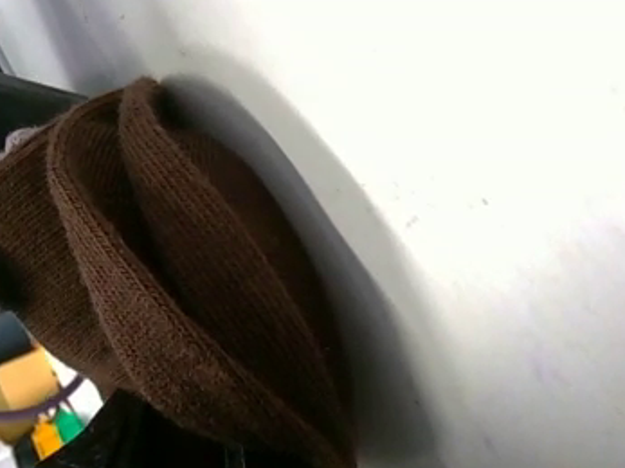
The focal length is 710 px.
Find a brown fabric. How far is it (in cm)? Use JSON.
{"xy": [150, 260], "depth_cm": 10.0}
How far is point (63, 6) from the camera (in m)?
0.172
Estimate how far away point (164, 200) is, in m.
0.100
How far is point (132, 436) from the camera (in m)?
0.105
